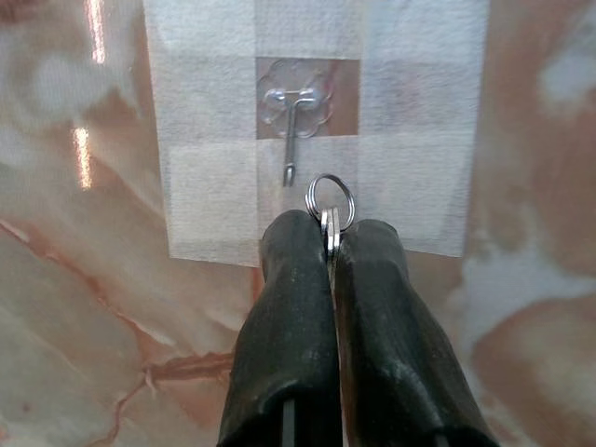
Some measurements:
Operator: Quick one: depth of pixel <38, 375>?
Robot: 6.3 inches
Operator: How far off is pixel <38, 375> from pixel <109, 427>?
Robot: 1.5 inches
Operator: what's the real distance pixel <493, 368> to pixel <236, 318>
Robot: 3.5 inches
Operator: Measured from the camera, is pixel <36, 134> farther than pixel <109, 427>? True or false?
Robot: false
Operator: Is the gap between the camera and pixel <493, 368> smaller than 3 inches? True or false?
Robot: false
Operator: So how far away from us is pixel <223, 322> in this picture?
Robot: 5.3 inches
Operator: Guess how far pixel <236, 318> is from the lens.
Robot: 5.3 inches
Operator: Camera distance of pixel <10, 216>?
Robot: 5.3 inches
